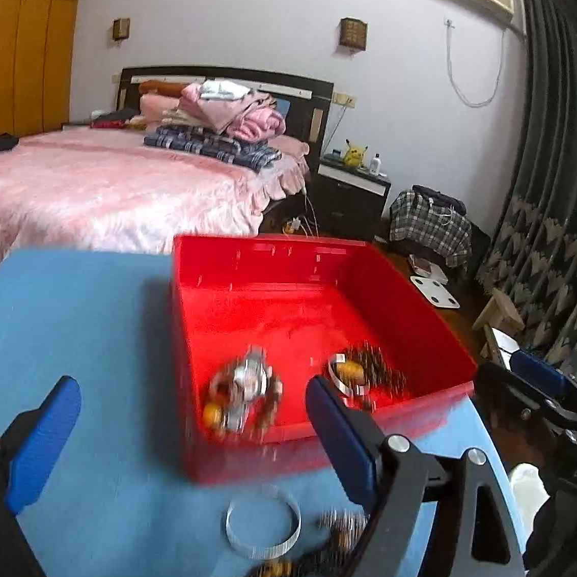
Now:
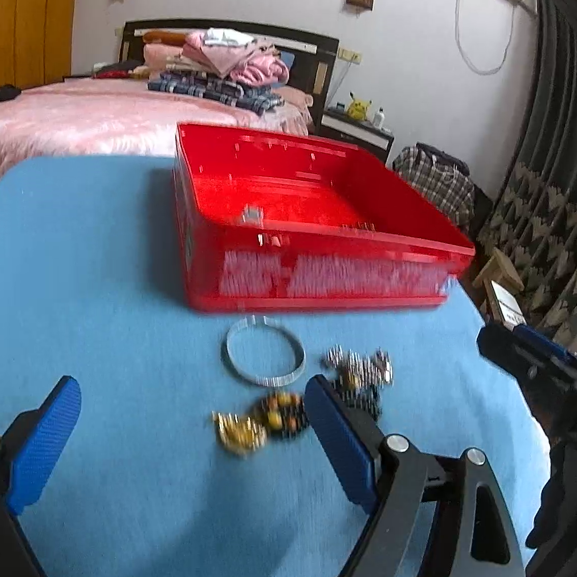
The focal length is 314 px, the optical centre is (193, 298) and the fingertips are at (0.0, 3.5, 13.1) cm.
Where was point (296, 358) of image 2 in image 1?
[291, 525]
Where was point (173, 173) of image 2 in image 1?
[169, 289]
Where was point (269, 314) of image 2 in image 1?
[267, 479]
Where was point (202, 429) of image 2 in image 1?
out of view
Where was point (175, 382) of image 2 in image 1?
[177, 557]
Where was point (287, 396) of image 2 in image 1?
[279, 568]
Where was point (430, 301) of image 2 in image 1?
[429, 428]
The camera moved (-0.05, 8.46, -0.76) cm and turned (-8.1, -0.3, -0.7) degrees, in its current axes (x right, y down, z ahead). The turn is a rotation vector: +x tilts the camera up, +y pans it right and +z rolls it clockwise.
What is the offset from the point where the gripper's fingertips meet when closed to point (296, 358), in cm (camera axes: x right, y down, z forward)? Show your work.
Same point in image 1: (291, 525)
Lens distortion: too large to triangulate
Depth by eye ≈ 18.0 cm
Right of the camera ≈ 6.2 cm
Down from the camera ≈ 3.6 cm
From the fingertips = (right, down, depth) − fingertips = (6.2, 3.6, 18.0) − (0.0, 3.5, 13.1) = (6.2, 0.1, 4.9) cm
Would closing now pinch that exact spot? no
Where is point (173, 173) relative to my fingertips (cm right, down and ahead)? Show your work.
Same point in image 1: (169, 289)
Lens distortion: too large to triangulate
Depth by eye ≈ 33.0 cm
Right of the camera ≈ -2.2 cm
Down from the camera ≈ -14.0 cm
From the fingertips = (right, down, depth) − fingertips = (-2.2, -14.0, 33.0) − (0.0, 3.5, 13.1) = (-2.2, -17.5, 19.9) cm
Would closing now pinch that exact spot? no
